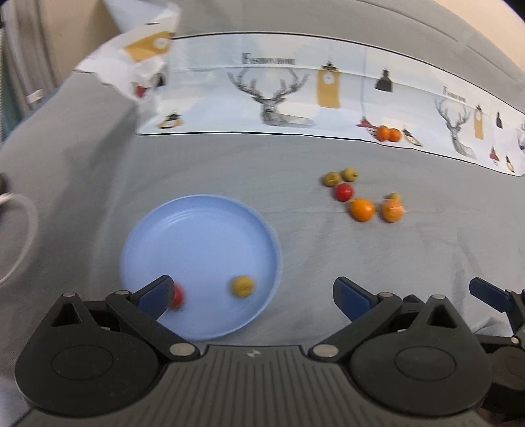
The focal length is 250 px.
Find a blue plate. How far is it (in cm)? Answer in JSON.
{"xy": [203, 240], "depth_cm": 31.7}
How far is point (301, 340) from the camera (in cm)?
25.4
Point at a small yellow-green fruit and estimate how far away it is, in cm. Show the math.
Position in the image: (243, 285)
Opposite edges: (231, 286), (254, 286)
Size in pixels = 254 - 231 = 23 px
Actual size ≈ 2.6 cm
Distance from the camera = focal length * actual size / size in pixels = 250 * 2.6 / 23 = 28.3 cm
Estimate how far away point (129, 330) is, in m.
0.069
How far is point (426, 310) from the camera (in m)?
0.072
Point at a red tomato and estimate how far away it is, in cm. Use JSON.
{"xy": [343, 191], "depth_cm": 38.0}
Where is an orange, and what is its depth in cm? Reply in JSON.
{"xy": [361, 209], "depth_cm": 35.6}
